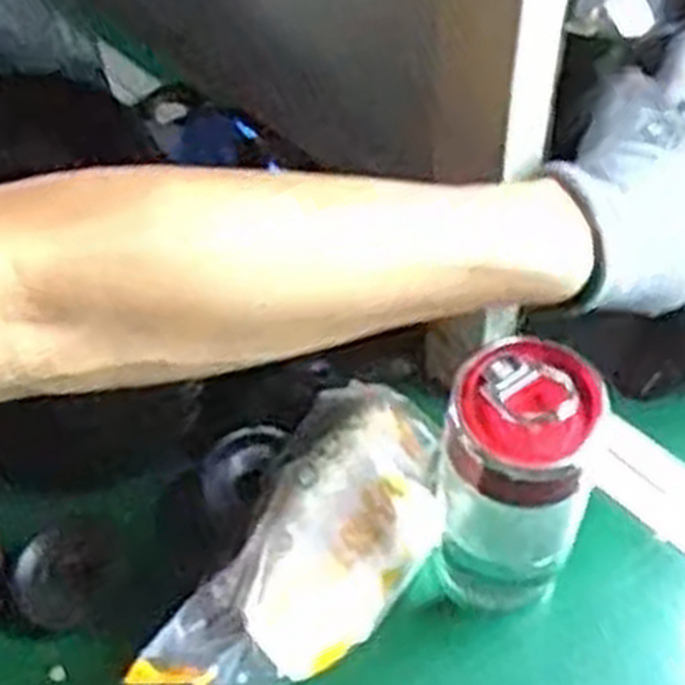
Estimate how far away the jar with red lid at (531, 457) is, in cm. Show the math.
Endpoints: (543, 339), (483, 611)
True size ≈ 13.1 cm
Apparent size = √((543 − 483)² + (611 − 339)²) = 279 px
Focal length ≈ 1200 px
Distance = focal length × true size ÷ apparent size = 1200 × 13.1 ÷ 279 = 56.3 cm
